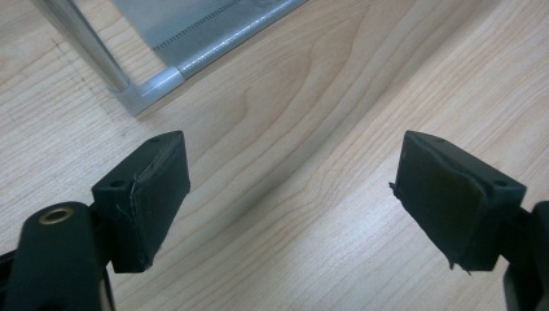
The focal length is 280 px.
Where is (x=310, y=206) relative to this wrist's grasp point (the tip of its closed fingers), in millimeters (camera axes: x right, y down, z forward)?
(15, 33, 49)

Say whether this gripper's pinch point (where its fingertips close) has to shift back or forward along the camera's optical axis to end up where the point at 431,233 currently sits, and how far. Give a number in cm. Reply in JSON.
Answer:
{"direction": "back", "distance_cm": 2.2}

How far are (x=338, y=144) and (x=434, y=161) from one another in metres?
0.085

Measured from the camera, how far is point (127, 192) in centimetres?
6.8

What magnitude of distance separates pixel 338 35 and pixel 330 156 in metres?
0.083

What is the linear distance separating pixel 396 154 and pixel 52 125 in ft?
0.643

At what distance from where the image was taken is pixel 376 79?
0.181 m

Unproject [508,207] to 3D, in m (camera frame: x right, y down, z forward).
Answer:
(0.056, 0.013, 0.067)

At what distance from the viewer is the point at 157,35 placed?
0.169 meters

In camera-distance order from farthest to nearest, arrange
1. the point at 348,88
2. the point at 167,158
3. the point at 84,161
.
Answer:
1. the point at 348,88
2. the point at 84,161
3. the point at 167,158

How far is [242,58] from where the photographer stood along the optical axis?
0.173 m

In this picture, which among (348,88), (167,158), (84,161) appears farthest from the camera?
(348,88)

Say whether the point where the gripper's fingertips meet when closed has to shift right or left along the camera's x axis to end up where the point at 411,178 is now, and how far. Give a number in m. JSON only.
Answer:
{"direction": "right", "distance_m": 0.042}

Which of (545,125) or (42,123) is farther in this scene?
(545,125)

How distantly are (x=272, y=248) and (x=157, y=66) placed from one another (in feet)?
0.403

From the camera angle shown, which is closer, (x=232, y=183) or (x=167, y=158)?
(x=167, y=158)

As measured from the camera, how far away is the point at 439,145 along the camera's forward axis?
0.088 m

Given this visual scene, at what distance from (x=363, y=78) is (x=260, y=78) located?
6.6cm

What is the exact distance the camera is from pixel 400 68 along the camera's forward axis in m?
0.185

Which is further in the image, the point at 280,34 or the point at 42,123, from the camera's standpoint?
the point at 280,34

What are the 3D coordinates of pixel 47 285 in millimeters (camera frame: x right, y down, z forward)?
(-41, 23, 50)

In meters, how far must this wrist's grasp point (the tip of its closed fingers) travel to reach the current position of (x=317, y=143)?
0.062

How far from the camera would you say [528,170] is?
7.03 inches

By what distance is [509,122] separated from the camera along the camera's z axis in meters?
0.185

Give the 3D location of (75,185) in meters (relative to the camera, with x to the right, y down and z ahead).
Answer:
(-0.103, 0.016, 0.145)

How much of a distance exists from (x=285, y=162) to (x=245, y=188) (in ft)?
0.089

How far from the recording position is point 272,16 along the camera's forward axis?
17.9 cm
